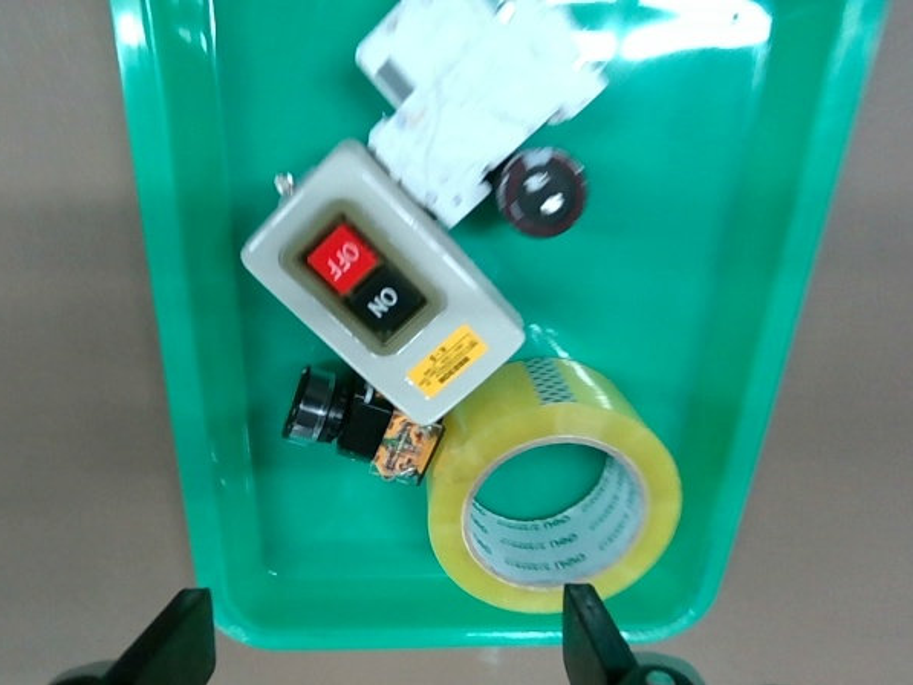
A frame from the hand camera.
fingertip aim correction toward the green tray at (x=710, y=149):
Right: 0.13 meters, up: 0.15 meters.
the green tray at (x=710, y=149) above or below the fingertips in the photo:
Above.
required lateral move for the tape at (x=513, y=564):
Right.
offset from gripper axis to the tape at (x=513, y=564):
Right: 0.05 meters, down: 0.04 meters.
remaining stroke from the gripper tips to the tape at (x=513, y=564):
0.12 meters.
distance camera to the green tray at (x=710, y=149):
0.24 meters.
